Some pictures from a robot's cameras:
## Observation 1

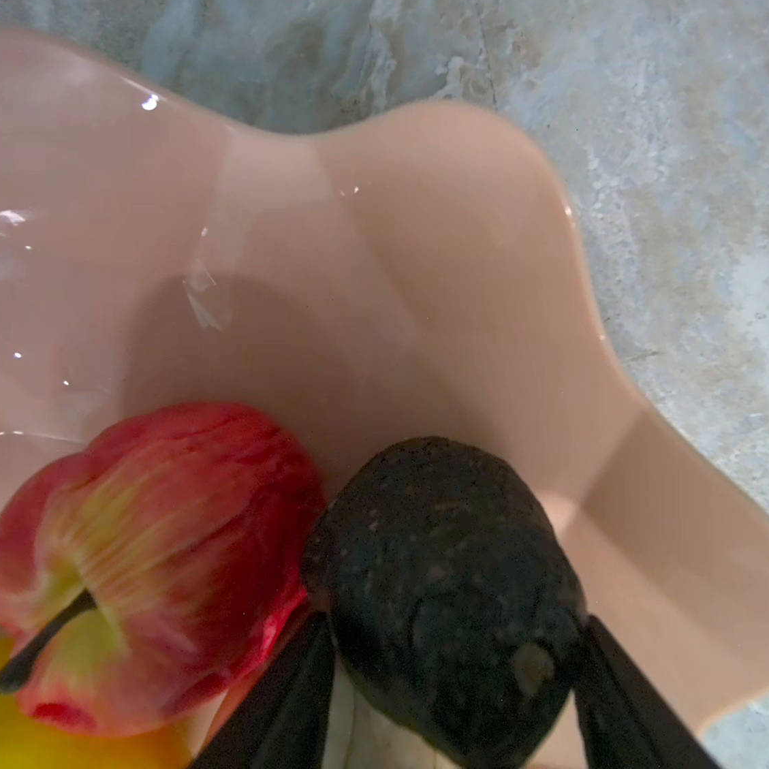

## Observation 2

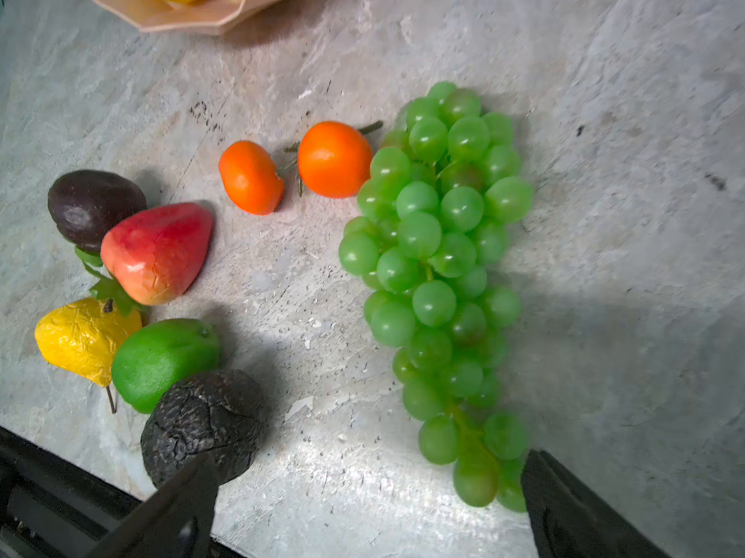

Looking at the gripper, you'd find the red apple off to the left in this shot.
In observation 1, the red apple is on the left.
